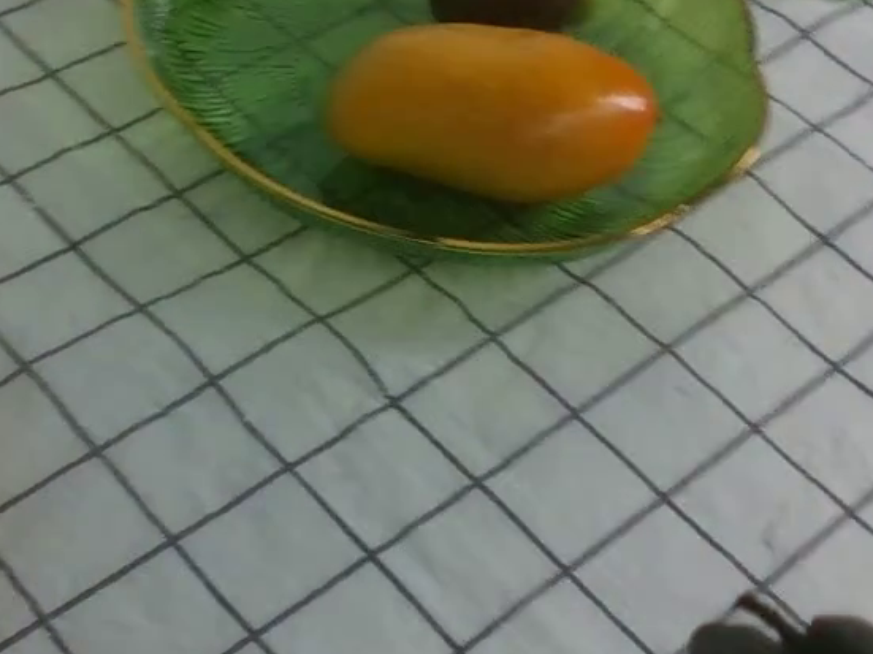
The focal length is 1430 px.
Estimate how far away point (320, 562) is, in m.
0.449
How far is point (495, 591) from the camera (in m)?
0.449
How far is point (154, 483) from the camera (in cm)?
46.2
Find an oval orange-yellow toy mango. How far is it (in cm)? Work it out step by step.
Pixel: (501, 113)
Opposite edges: (333, 85), (649, 137)
Span in the image = √((649 - 333)² + (137 - 85)²) = 320 px
Real span ≈ 11.4 cm
Distance = focal length · real span / span in the image = 1430 · 11.4 / 320 = 50.9 cm
